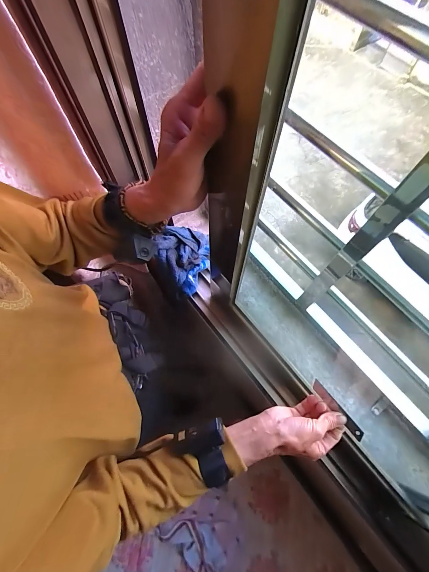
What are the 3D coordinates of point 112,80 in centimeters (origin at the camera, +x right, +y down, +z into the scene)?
(-14.3, -28.9, 37.4)

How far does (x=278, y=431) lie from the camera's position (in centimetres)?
37.1

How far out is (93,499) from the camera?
305mm

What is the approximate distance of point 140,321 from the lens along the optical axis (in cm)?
55.7

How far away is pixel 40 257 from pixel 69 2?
28.3 cm

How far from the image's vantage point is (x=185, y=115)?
0.22m

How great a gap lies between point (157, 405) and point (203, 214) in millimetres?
615

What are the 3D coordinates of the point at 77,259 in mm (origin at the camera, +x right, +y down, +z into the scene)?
(-205, -40, 395)

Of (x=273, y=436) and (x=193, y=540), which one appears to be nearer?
(x=273, y=436)

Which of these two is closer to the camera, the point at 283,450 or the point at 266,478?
the point at 283,450

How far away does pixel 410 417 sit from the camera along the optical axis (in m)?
0.53

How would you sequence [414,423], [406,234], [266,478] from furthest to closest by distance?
[266,478], [406,234], [414,423]

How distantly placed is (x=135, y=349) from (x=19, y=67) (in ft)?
1.33

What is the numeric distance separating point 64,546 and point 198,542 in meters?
0.78

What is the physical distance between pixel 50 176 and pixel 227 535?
40.79 inches

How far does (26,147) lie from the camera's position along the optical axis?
1.031ft

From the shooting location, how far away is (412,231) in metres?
0.58

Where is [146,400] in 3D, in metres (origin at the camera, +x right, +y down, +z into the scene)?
(-0.216, 0.365, 0.845)

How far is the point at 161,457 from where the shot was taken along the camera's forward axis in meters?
0.37

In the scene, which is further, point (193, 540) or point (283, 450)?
point (193, 540)

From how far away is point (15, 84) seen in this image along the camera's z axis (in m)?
0.26

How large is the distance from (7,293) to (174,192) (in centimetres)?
16.8

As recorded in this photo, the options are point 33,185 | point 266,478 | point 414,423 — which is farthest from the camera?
point 266,478
